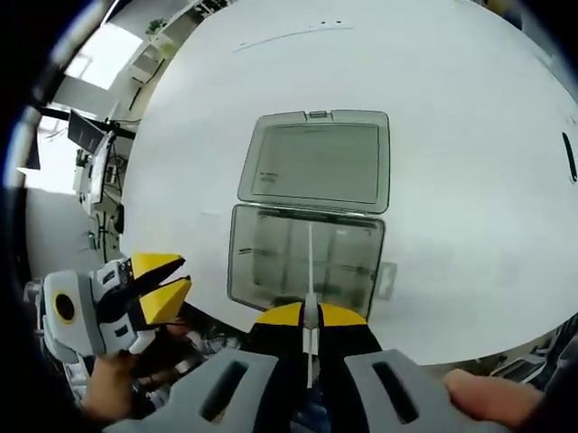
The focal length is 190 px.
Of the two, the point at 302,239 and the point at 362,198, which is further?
the point at 302,239

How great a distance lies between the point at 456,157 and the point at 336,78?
203 mm

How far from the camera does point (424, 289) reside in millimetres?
181

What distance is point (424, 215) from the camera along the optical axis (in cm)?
18.7

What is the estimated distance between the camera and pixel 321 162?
208mm

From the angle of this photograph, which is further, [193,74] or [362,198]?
[193,74]

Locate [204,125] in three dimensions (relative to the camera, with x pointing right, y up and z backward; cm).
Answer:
(-19.4, 18.5, -30.2)

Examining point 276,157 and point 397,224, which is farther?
point 276,157

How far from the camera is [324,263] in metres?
0.22

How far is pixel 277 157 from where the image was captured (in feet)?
0.72

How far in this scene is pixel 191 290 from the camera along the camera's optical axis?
293 millimetres

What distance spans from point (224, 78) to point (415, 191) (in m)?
0.42

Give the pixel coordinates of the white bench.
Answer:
[469, 152]

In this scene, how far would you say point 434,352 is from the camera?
6.49 inches

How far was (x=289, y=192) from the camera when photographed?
210mm

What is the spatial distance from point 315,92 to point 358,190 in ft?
0.55

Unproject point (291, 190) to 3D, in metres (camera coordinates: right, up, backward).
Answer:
(-0.014, 0.033, -0.210)

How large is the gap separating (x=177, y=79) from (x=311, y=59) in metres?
0.48

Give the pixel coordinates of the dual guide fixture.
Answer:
(305, 262)
